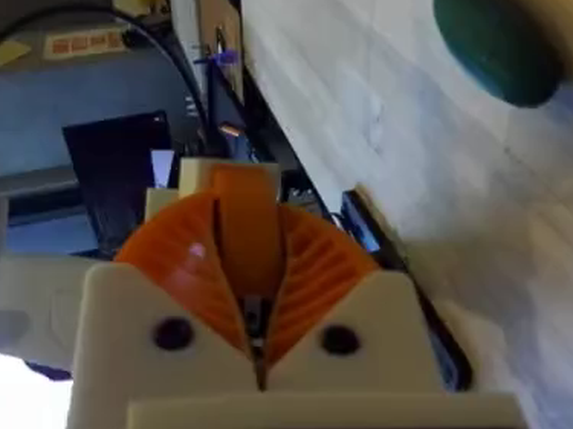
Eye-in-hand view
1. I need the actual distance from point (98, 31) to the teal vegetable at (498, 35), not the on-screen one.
3171 millimeters
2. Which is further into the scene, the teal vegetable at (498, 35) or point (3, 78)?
point (3, 78)
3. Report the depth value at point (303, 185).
675 millimeters
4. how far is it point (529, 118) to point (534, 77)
39 millimeters
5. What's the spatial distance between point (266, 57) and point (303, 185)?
181 millimeters
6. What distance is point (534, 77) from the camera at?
233 millimeters
